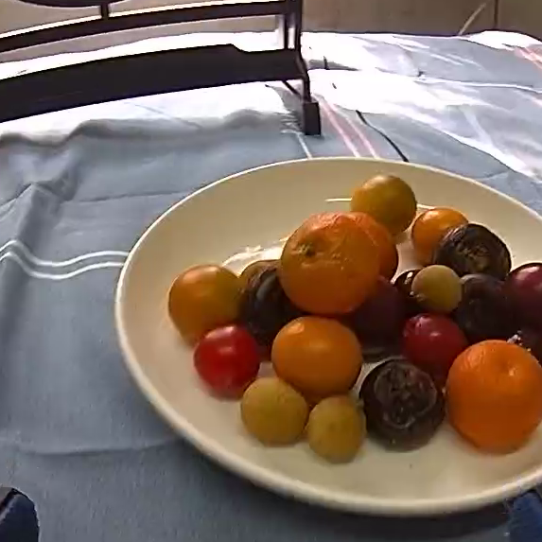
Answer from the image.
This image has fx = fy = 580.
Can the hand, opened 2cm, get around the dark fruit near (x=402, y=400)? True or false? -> False.
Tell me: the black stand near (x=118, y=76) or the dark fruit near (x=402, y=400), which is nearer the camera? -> dark fruit
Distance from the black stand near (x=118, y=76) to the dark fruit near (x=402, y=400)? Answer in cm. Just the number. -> 41.4
